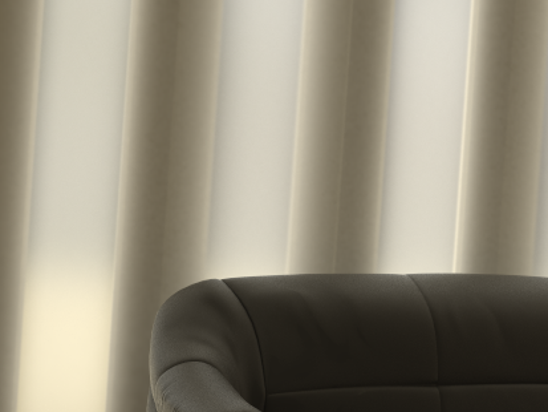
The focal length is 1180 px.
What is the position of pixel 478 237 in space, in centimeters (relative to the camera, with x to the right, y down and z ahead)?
(65, 10, 384)

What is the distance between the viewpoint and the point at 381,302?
133 inches

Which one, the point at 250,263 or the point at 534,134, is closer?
the point at 250,263

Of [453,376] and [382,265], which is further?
[382,265]

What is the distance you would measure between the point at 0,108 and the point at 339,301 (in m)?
1.13

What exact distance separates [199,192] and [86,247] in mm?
383

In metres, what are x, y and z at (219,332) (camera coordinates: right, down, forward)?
(-0.15, 0.35, 3.24)

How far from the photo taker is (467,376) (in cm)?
337

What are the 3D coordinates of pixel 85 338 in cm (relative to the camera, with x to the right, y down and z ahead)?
(-56, 40, 350)

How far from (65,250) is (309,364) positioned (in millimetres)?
810

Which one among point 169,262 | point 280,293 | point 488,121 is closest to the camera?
point 280,293

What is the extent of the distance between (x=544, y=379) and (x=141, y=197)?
1.29 m

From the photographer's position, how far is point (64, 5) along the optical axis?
11.3ft

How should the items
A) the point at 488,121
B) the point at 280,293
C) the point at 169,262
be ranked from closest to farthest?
the point at 280,293 → the point at 169,262 → the point at 488,121

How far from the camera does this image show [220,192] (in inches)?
142

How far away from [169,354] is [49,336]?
51 centimetres

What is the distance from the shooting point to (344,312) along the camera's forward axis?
332cm

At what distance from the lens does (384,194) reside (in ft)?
12.3

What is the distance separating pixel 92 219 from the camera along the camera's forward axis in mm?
3493

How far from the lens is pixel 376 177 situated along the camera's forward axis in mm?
3737

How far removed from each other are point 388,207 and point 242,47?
688mm

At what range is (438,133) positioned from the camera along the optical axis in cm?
379

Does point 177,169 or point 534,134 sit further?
point 534,134
